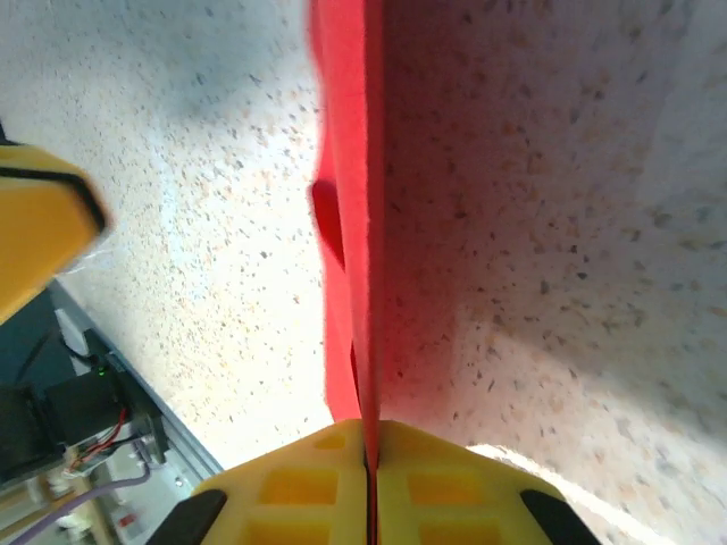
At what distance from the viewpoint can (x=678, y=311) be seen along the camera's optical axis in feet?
0.27

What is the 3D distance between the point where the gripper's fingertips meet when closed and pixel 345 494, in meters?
0.03

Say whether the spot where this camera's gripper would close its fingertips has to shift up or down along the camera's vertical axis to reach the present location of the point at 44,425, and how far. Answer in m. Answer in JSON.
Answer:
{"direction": "down", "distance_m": 0.101}

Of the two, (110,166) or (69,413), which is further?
(69,413)

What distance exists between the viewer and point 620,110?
0.08 meters

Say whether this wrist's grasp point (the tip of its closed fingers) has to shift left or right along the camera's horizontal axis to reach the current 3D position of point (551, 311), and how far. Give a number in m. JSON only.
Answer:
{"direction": "right", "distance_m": 0.040}

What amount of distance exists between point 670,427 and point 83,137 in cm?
37.0

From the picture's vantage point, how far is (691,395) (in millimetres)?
84

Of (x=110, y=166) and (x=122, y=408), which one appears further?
(x=122, y=408)

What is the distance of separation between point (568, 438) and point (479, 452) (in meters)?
0.03

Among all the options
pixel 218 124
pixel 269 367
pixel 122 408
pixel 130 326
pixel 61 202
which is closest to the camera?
pixel 61 202

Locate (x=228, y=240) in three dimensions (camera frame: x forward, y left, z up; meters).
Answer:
(0.200, 0.061, 0.017)

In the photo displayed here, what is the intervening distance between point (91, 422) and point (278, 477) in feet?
1.50

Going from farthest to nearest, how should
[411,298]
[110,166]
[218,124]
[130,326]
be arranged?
[130,326] > [110,166] > [218,124] > [411,298]

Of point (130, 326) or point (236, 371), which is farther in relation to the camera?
point (130, 326)

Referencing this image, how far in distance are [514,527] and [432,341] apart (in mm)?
76

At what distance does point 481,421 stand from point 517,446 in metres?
0.01

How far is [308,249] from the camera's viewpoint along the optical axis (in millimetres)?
159

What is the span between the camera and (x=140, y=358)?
393 mm

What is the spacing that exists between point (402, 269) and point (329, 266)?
0.03m

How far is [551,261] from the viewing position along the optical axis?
9.6 centimetres

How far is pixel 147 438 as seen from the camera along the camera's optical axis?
43.3 centimetres

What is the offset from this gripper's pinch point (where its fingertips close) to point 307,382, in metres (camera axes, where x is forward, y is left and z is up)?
(0.096, 0.026, -0.010)

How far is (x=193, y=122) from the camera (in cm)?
19.0

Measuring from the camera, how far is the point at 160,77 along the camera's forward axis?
0.20 m

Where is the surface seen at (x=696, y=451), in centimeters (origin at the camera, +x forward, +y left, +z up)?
(8.7, -6.5, -3.4)

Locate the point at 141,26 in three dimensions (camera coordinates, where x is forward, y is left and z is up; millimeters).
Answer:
(198, 101, 113)
